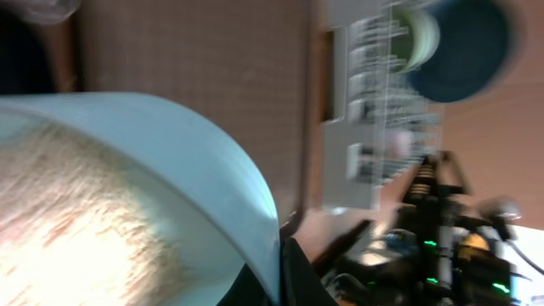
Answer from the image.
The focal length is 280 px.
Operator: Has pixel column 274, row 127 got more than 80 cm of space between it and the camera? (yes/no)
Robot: no
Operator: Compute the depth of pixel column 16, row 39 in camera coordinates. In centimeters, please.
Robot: 16.6 cm
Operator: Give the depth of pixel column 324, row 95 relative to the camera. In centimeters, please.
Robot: 47.8 cm
